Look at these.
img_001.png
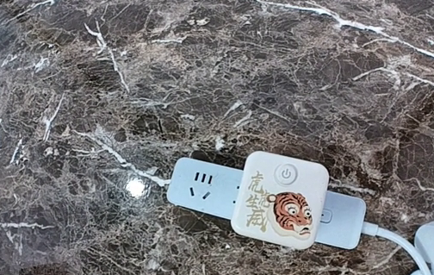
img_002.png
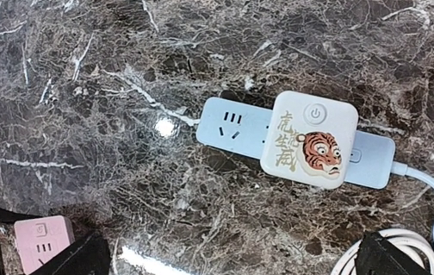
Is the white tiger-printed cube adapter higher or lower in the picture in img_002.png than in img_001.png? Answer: Higher
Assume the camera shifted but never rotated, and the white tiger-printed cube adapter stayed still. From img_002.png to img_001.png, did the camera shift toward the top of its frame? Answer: Yes
